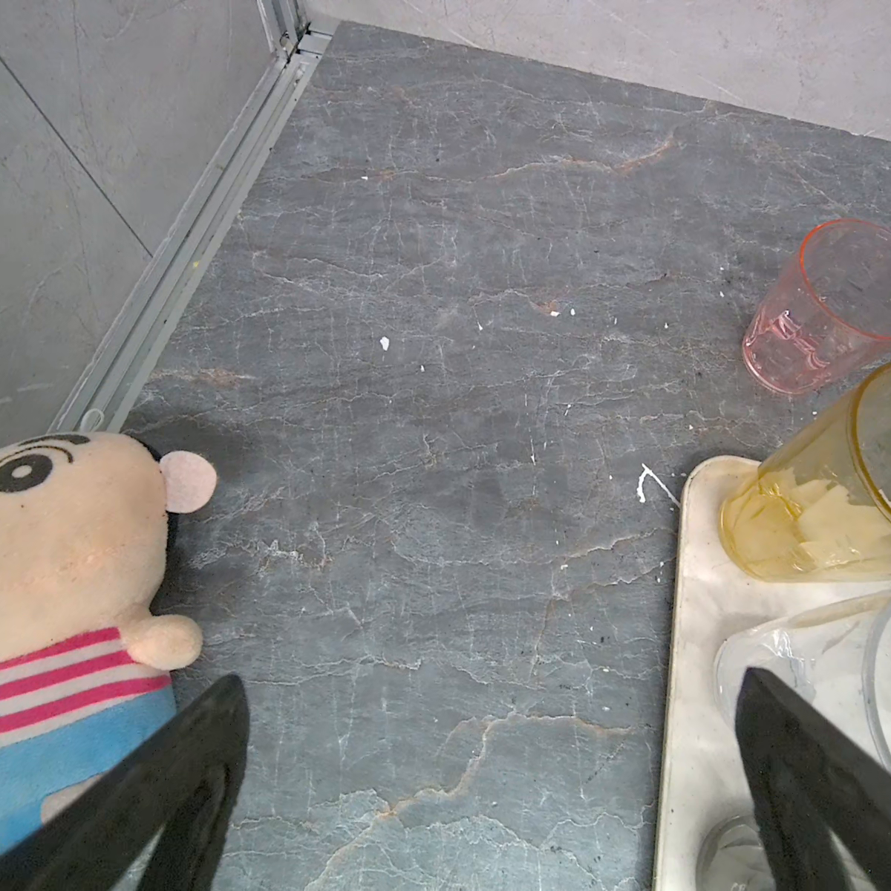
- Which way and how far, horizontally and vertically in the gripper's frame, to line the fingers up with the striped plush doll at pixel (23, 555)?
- 20.3 cm left, 5.5 cm down
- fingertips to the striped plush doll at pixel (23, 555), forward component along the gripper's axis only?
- 10.5 cm
